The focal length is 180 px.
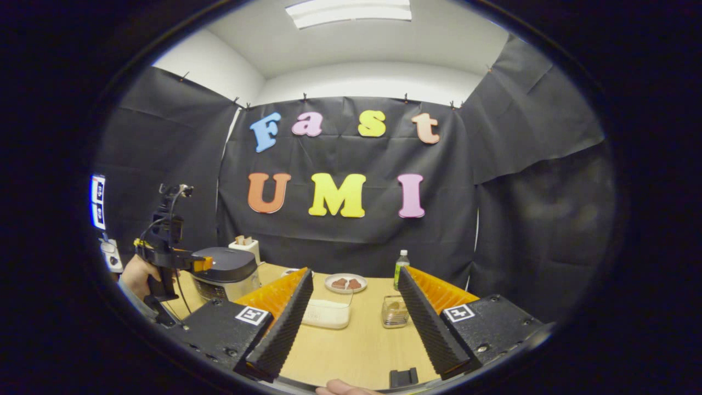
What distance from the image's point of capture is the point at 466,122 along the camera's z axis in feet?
3.068

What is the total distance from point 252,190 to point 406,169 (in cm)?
101.9

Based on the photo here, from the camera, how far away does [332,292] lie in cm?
64.8

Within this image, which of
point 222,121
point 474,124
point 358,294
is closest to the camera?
point 358,294

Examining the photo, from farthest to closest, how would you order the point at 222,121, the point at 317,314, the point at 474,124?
the point at 222,121, the point at 474,124, the point at 317,314

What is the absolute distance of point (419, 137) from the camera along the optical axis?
1.046m

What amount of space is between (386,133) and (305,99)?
70.2 cm

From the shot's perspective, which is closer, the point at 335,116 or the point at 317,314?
the point at 317,314

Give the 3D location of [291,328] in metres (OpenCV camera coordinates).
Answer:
(-0.034, 0.082, 0.071)

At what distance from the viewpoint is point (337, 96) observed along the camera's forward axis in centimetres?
110.6

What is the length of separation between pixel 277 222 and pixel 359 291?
0.685 metres

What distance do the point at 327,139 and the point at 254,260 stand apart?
0.925 meters

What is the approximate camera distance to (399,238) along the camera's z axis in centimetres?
100.4

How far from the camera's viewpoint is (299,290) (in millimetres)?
104

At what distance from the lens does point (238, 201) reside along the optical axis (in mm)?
1021

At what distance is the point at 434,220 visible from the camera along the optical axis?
0.978 meters

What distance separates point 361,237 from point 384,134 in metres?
0.765

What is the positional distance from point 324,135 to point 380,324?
3.904 feet

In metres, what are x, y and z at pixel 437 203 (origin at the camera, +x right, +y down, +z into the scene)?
(0.536, 0.016, 0.989)

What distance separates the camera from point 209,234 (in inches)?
35.94

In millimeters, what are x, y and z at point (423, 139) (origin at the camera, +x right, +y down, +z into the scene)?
(493, -472, 1042)

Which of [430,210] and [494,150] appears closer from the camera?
[494,150]

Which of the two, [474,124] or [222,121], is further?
[222,121]
